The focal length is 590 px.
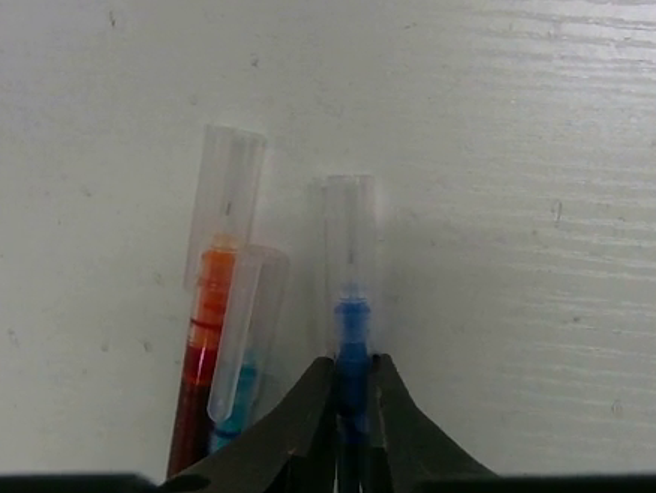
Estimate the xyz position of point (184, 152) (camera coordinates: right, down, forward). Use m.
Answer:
(-0.036, -0.024, 0.155)

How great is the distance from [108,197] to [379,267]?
75 millimetres

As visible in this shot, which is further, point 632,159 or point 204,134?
point 204,134

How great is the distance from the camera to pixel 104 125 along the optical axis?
0.526ft

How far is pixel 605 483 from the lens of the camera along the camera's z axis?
0.103ft

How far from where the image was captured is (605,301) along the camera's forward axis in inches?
5.24

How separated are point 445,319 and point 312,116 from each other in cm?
5.9

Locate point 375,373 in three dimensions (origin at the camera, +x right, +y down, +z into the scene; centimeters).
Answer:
(1.0, 2.8, 12.9)

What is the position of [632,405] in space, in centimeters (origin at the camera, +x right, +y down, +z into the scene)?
(7.3, 3.8, 13.4)

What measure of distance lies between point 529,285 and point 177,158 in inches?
3.67

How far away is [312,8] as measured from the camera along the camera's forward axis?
0.143m

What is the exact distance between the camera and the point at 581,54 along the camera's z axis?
0.129 metres

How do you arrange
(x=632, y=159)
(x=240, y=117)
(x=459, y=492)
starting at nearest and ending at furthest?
1. (x=459, y=492)
2. (x=632, y=159)
3. (x=240, y=117)

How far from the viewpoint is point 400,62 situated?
0.457ft

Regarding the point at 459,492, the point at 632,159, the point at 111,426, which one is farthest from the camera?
the point at 111,426

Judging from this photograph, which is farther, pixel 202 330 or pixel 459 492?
pixel 202 330

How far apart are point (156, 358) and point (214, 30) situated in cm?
8.7

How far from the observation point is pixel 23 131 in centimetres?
16.7

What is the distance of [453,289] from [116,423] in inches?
4.07

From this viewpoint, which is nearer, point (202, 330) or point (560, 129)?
point (560, 129)

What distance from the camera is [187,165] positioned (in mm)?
156

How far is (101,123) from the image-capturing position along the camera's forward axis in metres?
0.160

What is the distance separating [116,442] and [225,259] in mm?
65
